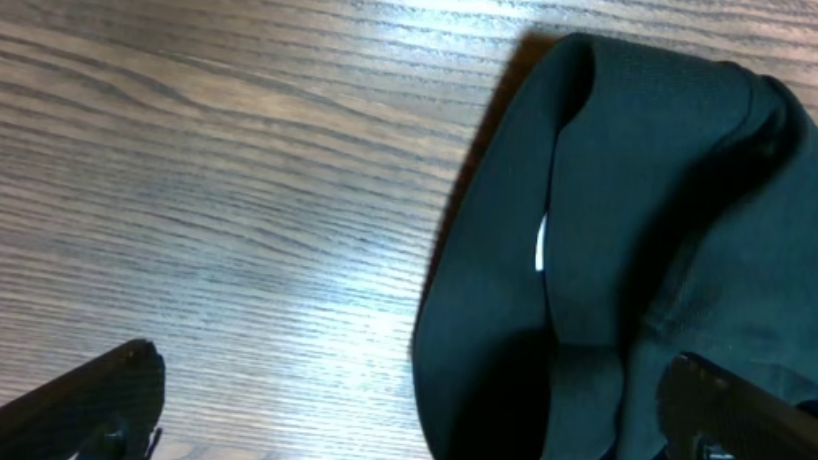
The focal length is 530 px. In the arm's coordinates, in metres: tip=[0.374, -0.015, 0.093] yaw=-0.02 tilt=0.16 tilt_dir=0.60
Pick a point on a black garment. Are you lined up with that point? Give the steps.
Black garment: at (738, 239)
Where the gripper would land: (376, 180)
Offset right in the image ~ 0.129 m
Offset up in the image ~ -0.019 m
Image right, in the arm's axes = (cos(yaw), sin(yaw)) = (cos(-0.02), sin(-0.02)) = (1.000, -0.020)
Image up, in the arm's axes = (-sin(yaw), cos(yaw)) = (0.020, 1.000)
Move = offset right * image right + offset up * image up = 0.129 * (1.000, -0.020) + (-0.019) * (0.020, 1.000) = (0.129, -0.022) m
Target = tip + move = (0.374, -0.015) + (0.129, -0.022) = (0.503, -0.037) m
Distance to move = sqrt(0.129**2 + (-0.022)**2) = 0.131 m
Lined up (within 0.02 m)? 0.131 >= 0.02, so no
